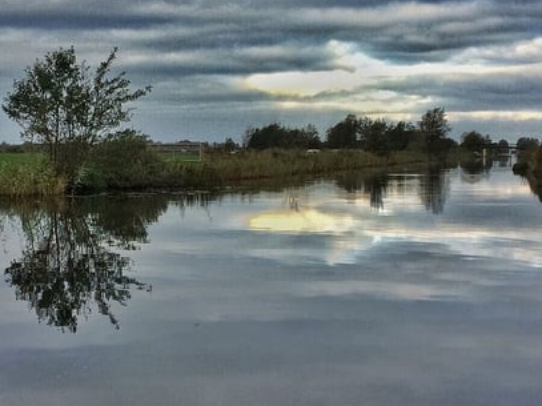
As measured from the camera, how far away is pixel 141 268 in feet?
39.3

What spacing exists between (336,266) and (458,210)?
43.1 feet

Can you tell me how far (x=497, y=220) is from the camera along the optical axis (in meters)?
20.8

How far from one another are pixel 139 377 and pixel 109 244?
30.1ft

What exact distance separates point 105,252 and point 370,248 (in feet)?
16.9

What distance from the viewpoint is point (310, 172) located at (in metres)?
58.3

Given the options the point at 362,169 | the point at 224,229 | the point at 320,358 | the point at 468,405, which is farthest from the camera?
the point at 362,169

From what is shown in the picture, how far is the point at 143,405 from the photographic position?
5447mm

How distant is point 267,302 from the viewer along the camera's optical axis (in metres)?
9.21

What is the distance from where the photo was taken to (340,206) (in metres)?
25.5

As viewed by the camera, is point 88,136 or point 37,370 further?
point 88,136

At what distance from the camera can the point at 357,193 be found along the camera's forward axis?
3395 cm

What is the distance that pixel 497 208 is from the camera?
25302mm

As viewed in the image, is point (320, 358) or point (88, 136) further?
point (88, 136)

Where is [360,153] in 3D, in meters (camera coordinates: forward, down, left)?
(78.69, -5.25, -9.46)

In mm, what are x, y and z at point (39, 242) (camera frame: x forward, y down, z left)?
(15194, 842, 4880)

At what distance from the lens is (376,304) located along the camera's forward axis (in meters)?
9.20

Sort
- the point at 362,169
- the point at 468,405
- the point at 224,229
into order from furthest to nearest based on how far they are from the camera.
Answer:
1. the point at 362,169
2. the point at 224,229
3. the point at 468,405

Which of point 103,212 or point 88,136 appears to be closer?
point 103,212

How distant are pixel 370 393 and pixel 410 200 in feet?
80.5

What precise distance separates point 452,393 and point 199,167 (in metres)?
33.7

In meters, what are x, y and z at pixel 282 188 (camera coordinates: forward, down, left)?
(37.96, -0.76, -0.60)

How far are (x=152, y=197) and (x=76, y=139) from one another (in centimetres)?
407
